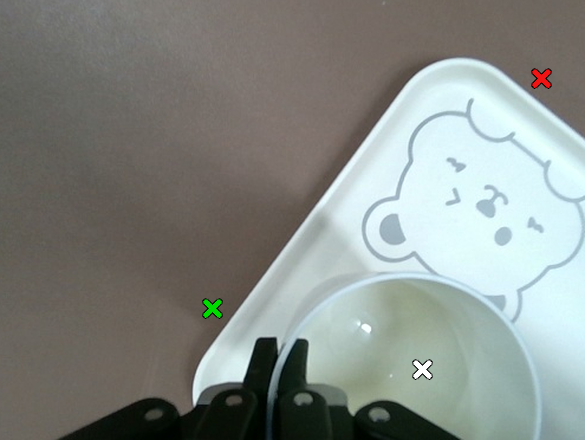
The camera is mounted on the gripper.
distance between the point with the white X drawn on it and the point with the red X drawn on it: 0.154 m
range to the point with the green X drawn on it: 0.227 m
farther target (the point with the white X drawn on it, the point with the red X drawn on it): the point with the red X drawn on it
